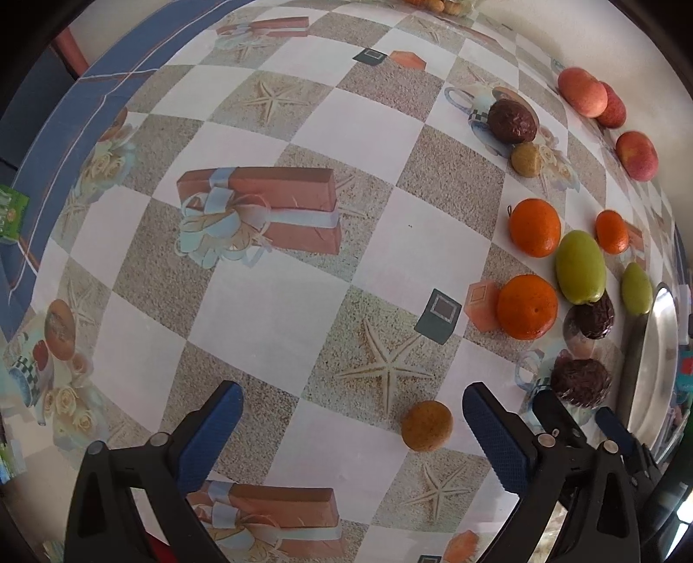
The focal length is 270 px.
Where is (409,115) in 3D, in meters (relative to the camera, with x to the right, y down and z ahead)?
(0.039, -0.125, 0.140)

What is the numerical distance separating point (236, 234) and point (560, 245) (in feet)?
0.653

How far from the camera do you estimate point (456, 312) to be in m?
0.134

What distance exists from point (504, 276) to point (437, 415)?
0.091 m

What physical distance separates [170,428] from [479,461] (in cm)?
18.4

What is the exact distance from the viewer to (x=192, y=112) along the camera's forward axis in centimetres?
12.3

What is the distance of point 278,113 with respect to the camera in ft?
0.426

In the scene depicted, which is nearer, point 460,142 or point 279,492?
point 279,492

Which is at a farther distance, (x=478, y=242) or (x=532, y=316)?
(x=478, y=242)

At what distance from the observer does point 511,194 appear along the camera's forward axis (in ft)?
0.478

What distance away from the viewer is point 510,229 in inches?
5.31

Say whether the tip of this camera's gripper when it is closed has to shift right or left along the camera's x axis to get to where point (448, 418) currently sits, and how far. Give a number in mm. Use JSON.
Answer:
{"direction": "right", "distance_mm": 47}

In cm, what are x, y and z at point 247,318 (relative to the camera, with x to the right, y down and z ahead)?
(-5.0, 0.7, 12.2)

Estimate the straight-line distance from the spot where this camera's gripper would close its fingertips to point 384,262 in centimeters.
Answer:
5.8

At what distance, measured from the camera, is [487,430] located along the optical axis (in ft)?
0.271

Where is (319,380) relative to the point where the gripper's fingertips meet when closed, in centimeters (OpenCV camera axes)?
(-1.5, 0.2, -0.6)

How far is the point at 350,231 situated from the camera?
0.426 ft

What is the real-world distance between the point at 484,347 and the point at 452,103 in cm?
17.3

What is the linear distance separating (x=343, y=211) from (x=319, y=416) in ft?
0.341

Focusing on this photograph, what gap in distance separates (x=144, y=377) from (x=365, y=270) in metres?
0.136

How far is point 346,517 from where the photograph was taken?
0.119 m

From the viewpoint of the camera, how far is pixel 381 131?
137 millimetres

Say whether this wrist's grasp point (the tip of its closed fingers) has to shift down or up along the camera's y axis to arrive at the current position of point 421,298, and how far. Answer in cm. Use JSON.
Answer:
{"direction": "up", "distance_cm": 3.8}

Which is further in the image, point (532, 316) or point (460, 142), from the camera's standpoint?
point (460, 142)

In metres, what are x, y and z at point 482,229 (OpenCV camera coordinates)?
(0.078, -0.044, 0.140)
